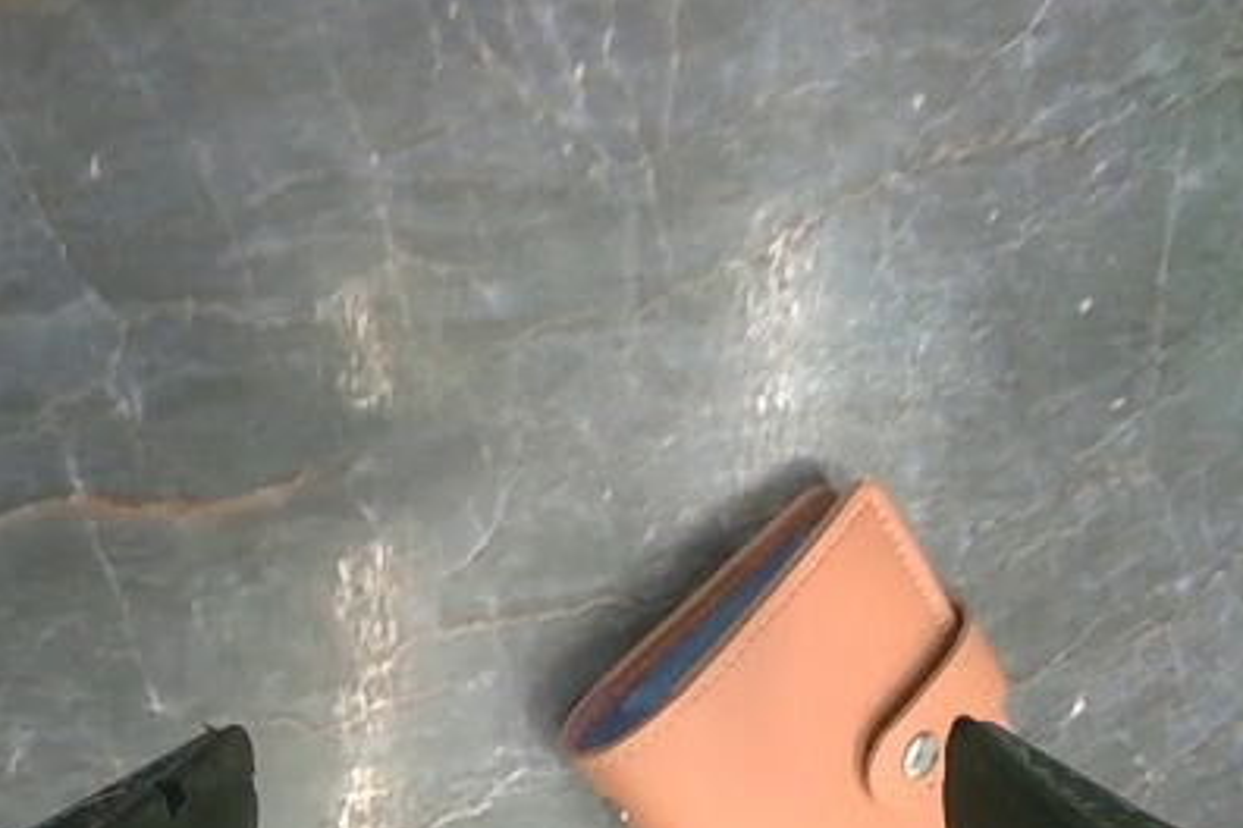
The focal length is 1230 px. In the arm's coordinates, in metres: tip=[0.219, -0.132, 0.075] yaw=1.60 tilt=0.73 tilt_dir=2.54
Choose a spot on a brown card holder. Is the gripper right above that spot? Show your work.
Brown card holder: at (776, 782)
Where the gripper would land: (410, 612)
Error right in the picture ≈ 0.064 m
Error up in the picture ≈ -0.038 m
Picture right, in the arm's axes = (cos(yaw), sin(yaw)) = (cos(1.60), sin(1.60)) = (-0.029, 1.000)
Picture up, in the arm's axes = (-sin(yaw), cos(yaw)) = (-1.000, -0.029)
Move = error right × picture right + error up × picture up = 0.064 × (-0.029, 1.000) + (-0.038) × (-1.000, -0.029) = (0.036, 0.065) m
New position = tip + move = (0.219, -0.132) + (0.036, 0.065) = (0.255, -0.067) m
Length of the move = √(0.036² + 0.065²) = 0.074 m
Lined up (within 0.02 m)? 0.074 ≥ 0.02, so no
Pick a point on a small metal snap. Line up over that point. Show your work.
Small metal snap: at (918, 766)
Where the gripper would land: (410, 612)
Error right in the picture ≈ 0.097 m
Error up in the picture ≈ -0.042 m
Picture right, in the arm's axes = (cos(yaw), sin(yaw)) = (cos(1.60), sin(1.60)) = (-0.029, 1.000)
Picture up, in the arm's axes = (-sin(yaw), cos(yaw)) = (-1.000, -0.029)
Move = error right × picture right + error up × picture up = 0.097 × (-0.029, 1.000) + (-0.042) × (-1.000, -0.029) = (0.039, 0.098) m
New position = tip + move = (0.219, -0.132) + (0.039, 0.098) = (0.258, -0.034) m
Length of the move = √(0.039² + 0.098²) = 0.105 m
Lined up to begin with (within 0.02 m)? 0.105 ≥ 0.02, so no
